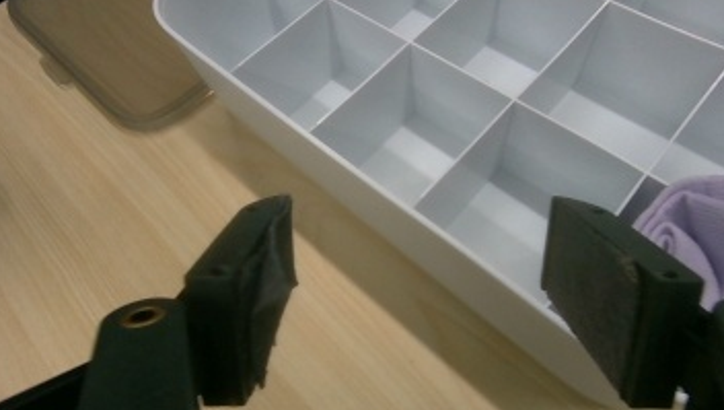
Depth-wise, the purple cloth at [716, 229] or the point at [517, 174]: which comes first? purple cloth at [716, 229]
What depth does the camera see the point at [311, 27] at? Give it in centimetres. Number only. 25.2
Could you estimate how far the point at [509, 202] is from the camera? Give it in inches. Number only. 9.1
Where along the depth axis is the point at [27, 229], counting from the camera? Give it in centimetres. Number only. 27.2
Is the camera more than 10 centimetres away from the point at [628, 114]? yes
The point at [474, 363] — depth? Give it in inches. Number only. 7.9
